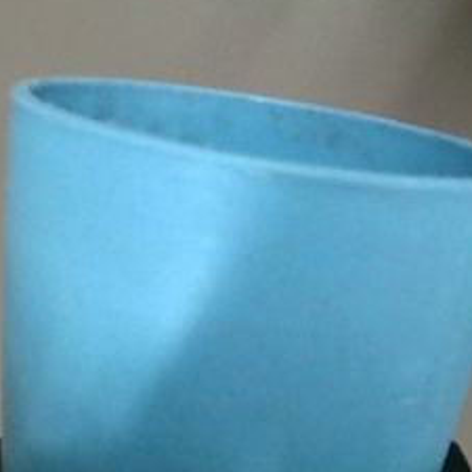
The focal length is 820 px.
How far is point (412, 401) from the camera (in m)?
0.107
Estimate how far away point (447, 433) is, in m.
0.119
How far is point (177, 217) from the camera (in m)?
0.090
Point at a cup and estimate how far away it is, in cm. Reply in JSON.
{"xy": [254, 280], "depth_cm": 9.2}
